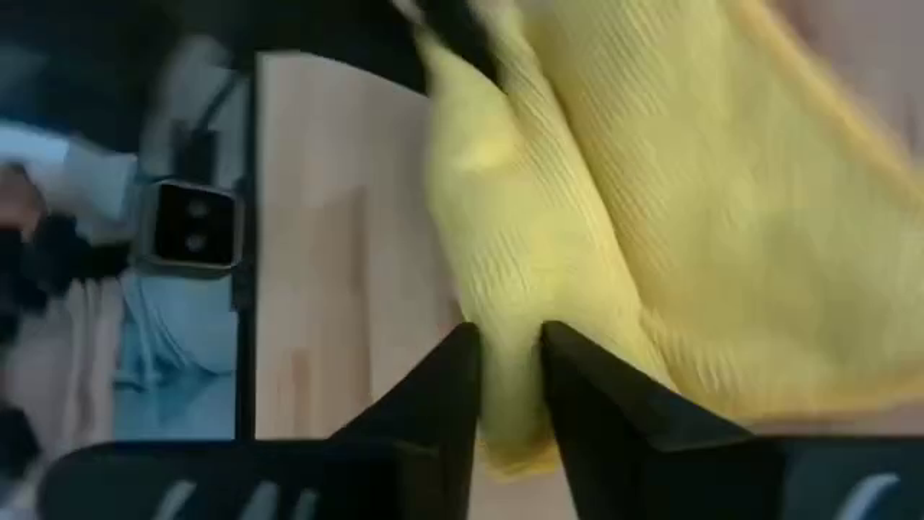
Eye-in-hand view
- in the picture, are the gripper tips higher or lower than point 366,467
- higher
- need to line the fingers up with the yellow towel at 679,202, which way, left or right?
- right
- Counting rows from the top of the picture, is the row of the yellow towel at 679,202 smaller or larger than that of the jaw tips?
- smaller
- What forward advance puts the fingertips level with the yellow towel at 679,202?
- around 1.2 centimeters
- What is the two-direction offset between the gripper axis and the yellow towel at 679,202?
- right 4.0 centimeters, up 3.0 centimeters
